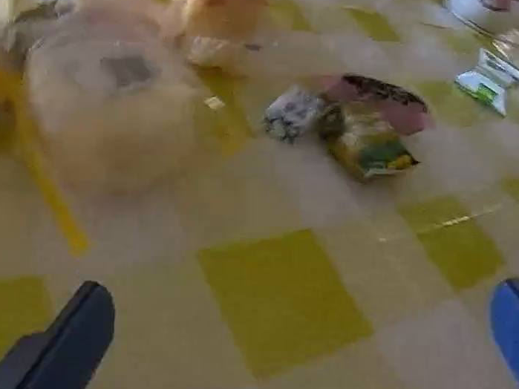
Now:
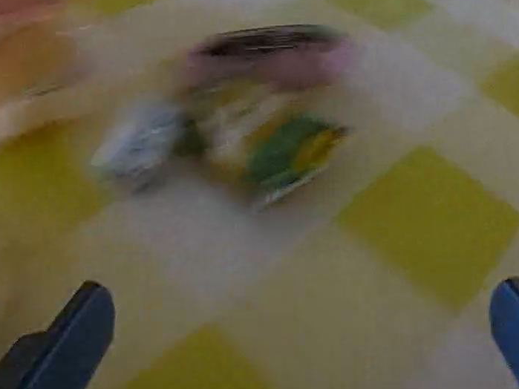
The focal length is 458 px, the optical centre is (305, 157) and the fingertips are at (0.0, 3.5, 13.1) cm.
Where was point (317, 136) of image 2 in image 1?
[403, 157]
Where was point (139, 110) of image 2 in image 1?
[294, 90]
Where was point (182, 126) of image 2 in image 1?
[321, 112]
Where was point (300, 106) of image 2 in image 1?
[397, 136]
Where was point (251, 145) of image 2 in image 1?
[366, 141]
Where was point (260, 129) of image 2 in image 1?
[373, 136]
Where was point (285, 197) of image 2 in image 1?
[379, 175]
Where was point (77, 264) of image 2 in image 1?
[235, 161]
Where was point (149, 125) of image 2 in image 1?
[301, 101]
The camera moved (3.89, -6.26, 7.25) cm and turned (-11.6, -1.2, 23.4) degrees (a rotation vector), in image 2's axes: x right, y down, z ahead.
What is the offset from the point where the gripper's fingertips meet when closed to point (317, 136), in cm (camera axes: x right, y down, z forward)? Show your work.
Same point in image 1: (403, 157)
Lens distortion: small
Without the rotation = (403, 157) rotated by (11.6, 1.2, -23.4) degrees = (388, 23)
Parallax in y = 23 - 136 = -113 px
Pixels from centre = 23 - 157 = -134 px
Depth = (focal length * move down - pixels from centre * move ahead) / parallax = (458 * (-6.26) - (-134) * 7.25) / (-113) = (-2867.08 - (-971.5)) / (-113) = -1895.58 / (-113) = 16.8 cm
Right of the camera = (x - centre x) * depth / focal length = (317 - 305) * 16.8 / 458 = 0.4 cm
Down from the camera = (y - centre y) * depth / focal length = (136 - 157) * 16.8 / 458 = -0.8 cm
Offset = (right, down, depth) - fingertips = (0.4, -0.8, 16.8) - (0.0, 3.5, 13.1) = (0.4, -4.3, 3.7) cm
Is that point where the fingertips would close? no
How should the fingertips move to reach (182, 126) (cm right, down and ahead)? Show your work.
Same point in image 1: (321, 112)
Lens distortion: small
Without the rotation = (321, 112) rotated by (11.6, 1.2, -23.4) degrees = (292, 13)
Parallax in y = 13 - 126 = -113 px
Pixels from centre = 13 - 157 = -144 px
Depth = (focal length * move down - pixels from centre * move ahead) / parallax = (458 * (-6.26) - (-144) * 7.25) / (-113) = (-2867.08 - (-1044)) / (-113) = -1823.08 / (-113) = 16.1 cm
Right of the camera = (x - centre x) * depth / focal length = (182 - 305) * 16.1 / 458 = -4.3 cm
Down from the camera = (y - centre y) * depth / focal length = (126 - 157) * 16.1 / 458 = -1.1 cm
Offset = (right, down, depth) - fingertips = (-4.3, -1.1, 16.1) - (0.0, 3.5, 13.1) = (-4.3, -4.6, 3.0) cm
Is that point where the fingertips would close? no
